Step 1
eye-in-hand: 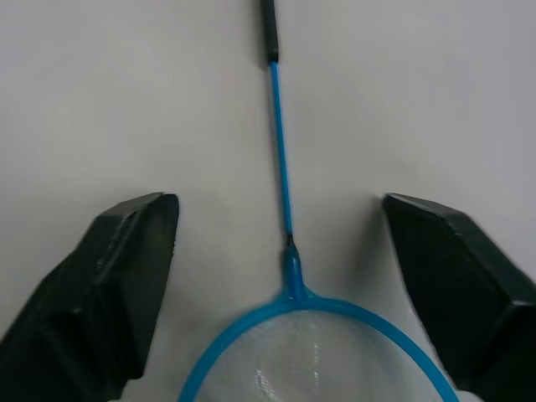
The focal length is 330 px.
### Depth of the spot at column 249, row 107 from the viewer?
0.099m.

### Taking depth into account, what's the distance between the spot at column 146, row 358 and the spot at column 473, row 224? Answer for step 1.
0.077m.

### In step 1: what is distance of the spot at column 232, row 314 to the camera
0.098m.

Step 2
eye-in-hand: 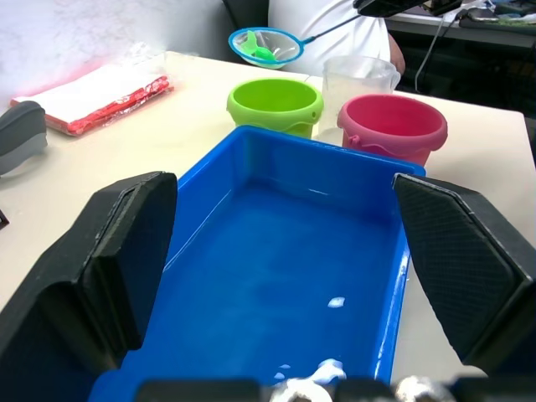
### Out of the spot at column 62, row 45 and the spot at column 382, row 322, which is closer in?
The spot at column 382, row 322.

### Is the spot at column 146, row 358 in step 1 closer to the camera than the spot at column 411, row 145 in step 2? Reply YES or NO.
YES.

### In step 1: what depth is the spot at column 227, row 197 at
0.098m.

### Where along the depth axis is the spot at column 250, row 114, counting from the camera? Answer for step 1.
0.099m.

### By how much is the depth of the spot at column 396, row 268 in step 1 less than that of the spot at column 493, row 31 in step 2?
0.775m.

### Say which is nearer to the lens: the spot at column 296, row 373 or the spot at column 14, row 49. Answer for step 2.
The spot at column 296, row 373.

